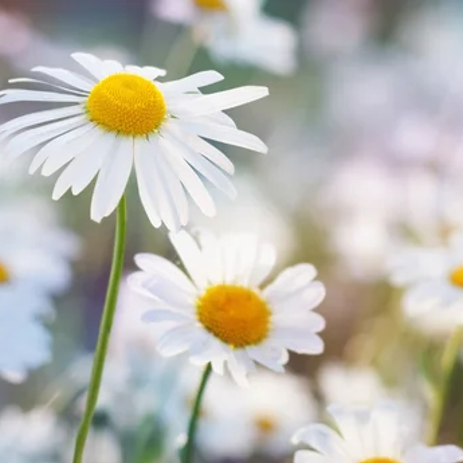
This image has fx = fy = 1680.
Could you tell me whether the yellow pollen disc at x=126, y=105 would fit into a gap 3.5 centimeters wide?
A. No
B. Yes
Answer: B. Yes
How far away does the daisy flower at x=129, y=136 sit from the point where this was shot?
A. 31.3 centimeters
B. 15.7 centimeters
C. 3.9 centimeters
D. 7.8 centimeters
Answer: A. 31.3 centimeters
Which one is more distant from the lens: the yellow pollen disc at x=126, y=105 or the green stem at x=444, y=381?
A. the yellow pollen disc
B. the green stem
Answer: B. the green stem
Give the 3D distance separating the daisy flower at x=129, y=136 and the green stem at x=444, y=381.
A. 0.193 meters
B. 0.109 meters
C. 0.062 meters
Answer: B. 0.109 meters
